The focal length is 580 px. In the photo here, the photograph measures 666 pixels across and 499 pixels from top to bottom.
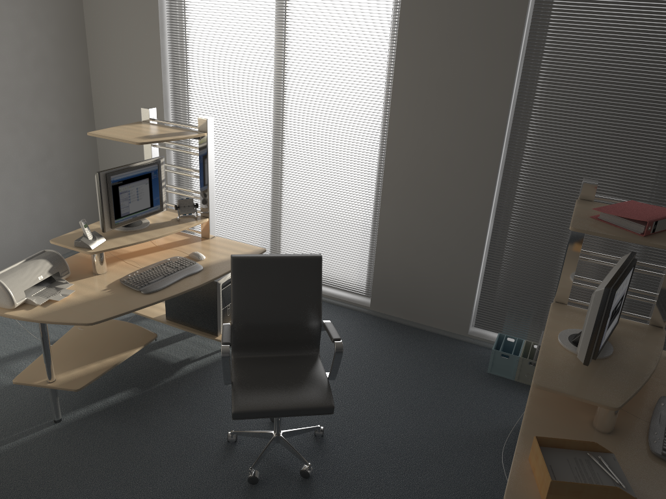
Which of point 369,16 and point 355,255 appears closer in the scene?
point 369,16

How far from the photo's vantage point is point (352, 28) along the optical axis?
13.6 ft

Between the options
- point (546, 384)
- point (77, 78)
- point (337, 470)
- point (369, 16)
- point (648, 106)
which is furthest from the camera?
point (77, 78)

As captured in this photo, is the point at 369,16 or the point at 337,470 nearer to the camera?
the point at 337,470

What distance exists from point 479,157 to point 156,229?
218 centimetres

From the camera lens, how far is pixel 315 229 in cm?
470

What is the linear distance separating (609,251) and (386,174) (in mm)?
1593

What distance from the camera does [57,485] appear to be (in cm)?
288

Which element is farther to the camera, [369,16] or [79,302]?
[369,16]

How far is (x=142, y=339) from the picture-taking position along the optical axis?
3.62 metres

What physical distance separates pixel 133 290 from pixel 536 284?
270 cm

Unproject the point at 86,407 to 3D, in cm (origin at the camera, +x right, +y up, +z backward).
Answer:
(-146, -94, -343)

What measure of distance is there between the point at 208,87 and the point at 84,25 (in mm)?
1210

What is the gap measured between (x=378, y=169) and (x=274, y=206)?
0.99 metres

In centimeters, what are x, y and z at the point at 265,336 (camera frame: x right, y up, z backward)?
(-36, -47, -310)

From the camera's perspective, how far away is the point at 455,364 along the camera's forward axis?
4.08m

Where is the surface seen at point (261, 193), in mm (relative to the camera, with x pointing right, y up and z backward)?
(-596, 471, -4824)

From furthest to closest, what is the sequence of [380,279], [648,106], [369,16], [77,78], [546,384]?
[77,78] → [380,279] → [369,16] → [648,106] → [546,384]

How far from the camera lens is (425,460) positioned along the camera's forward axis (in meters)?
3.20

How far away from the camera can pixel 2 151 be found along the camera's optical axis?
14.7 feet

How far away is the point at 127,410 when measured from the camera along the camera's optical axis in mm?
3418

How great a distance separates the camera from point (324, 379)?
2928 mm

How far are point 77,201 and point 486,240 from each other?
3632 mm
